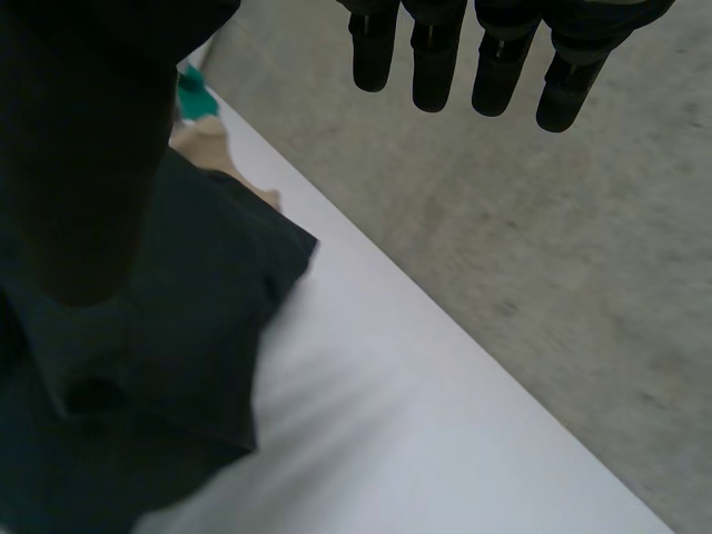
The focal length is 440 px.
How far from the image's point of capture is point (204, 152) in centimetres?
48.2
